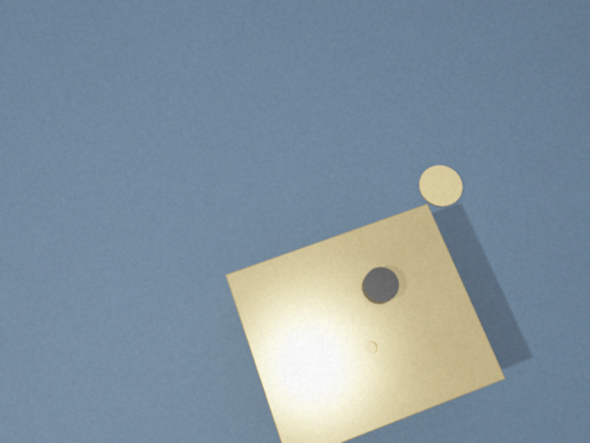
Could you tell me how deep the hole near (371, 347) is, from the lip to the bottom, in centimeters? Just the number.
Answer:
0.4
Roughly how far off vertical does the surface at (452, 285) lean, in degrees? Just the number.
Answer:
90
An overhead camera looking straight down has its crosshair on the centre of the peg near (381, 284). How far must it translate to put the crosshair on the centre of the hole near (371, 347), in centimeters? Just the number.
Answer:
2.9
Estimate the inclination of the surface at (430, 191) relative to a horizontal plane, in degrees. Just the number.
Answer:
0
